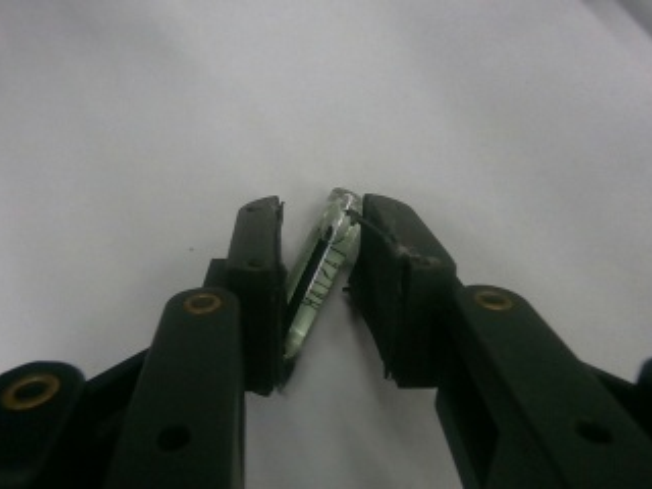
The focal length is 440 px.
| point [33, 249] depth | 11.7 cm. |
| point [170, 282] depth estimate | 11.3 cm. |
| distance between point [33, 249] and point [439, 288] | 10.9 cm. |
